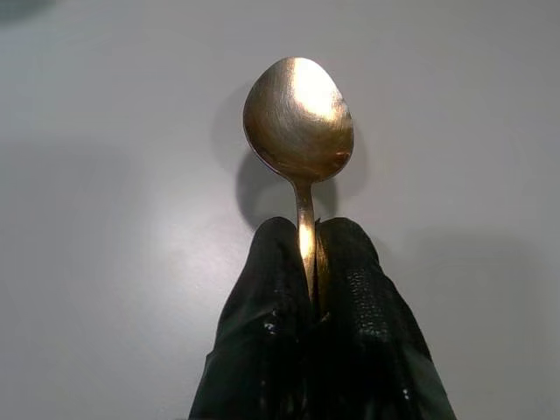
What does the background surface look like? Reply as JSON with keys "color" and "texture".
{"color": "light grey", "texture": "smooth"}
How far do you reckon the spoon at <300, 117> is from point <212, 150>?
about 4.0 centimetres
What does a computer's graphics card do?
A graphics card processes and renders images for display on a screen.
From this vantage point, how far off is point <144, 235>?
about 12.4 centimetres
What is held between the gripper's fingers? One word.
Spoon
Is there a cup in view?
No, there is no cup in view.
